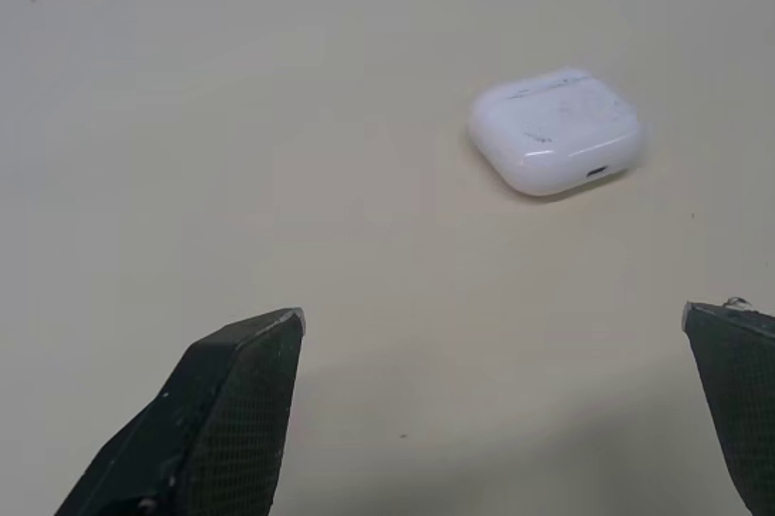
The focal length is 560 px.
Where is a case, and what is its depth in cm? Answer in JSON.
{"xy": [556, 130], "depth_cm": 17.3}
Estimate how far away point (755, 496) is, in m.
0.078
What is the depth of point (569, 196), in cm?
17.7
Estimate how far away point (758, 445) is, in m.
0.077
